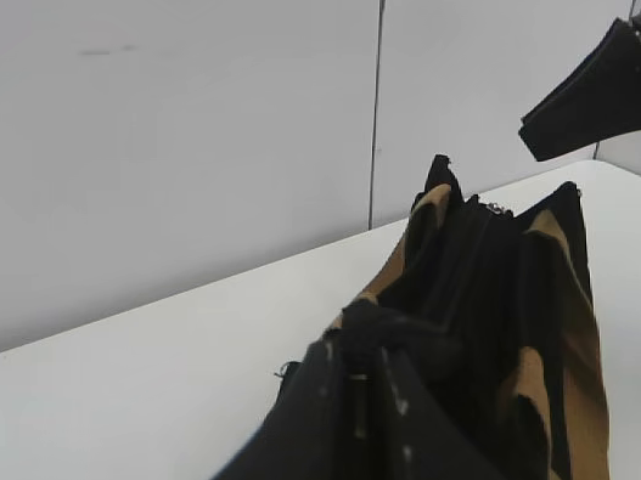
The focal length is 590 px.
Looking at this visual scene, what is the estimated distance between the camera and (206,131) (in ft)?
1.726

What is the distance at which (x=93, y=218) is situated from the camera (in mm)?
509

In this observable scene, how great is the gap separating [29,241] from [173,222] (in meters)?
0.116

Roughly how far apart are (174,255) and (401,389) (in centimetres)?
49.4

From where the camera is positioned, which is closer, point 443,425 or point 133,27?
point 443,425

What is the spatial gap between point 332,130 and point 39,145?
10.43 inches

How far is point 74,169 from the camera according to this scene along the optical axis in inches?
19.01

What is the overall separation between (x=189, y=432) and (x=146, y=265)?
7.01 inches

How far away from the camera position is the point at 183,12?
470mm

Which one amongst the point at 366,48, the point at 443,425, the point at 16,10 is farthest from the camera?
the point at 366,48

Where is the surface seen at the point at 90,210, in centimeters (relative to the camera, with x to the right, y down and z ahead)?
(-19.0, -2.4, 50.5)

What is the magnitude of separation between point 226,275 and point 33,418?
0.221 meters

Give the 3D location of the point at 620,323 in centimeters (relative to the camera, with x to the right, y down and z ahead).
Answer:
(28.3, 7.9, 55.5)

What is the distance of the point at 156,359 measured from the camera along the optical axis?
496 mm

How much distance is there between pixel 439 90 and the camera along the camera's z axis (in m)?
0.652

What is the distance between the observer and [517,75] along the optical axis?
0.713 meters

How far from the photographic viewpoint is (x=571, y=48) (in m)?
0.745

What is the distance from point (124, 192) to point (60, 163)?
0.183ft

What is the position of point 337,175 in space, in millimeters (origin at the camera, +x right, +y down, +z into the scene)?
(18, -68, 630)

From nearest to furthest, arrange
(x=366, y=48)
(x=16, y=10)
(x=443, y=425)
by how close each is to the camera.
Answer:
(x=443, y=425) → (x=16, y=10) → (x=366, y=48)

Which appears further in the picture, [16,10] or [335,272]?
[335,272]

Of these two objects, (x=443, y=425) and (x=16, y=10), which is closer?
(x=443, y=425)

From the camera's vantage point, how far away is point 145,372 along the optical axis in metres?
0.484
